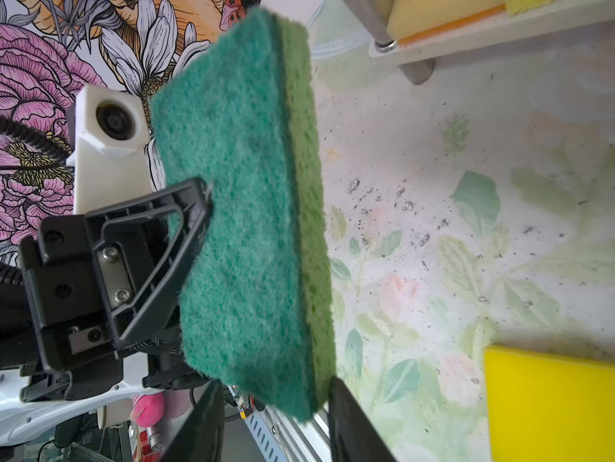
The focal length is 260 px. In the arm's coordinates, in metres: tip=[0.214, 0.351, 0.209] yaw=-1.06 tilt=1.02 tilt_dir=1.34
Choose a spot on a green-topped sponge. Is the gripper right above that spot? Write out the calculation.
Green-topped sponge: pixel (232, 112)
Going straight down, the gripper lands at: (277, 389)
Gap right in the image ≈ 0.012 m (as if seen from straight overhead; perspective puts the point's pixel left of the landing spot)
Gap up in the image ≈ 0.084 m
Image right, in the arm's axes = (cos(yaw), sin(yaw)) = (cos(-1.06), sin(-1.06)) = (0.489, -0.872)
Image up, in the arm's axes = (-sin(yaw), cos(yaw)) = (0.872, 0.489)
Move = gap right × image right + gap up × image up = 0.012 × (0.489, -0.872) + 0.084 × (0.872, 0.489) = (0.079, 0.031) m
Target = tip + move = (0.214, 0.351) + (0.079, 0.031) = (0.293, 0.382) m
Distance to move = √(0.079² + 0.031²) = 0.085 m
Lined up (within 0.02 m)? 0.085 ≥ 0.02, so no
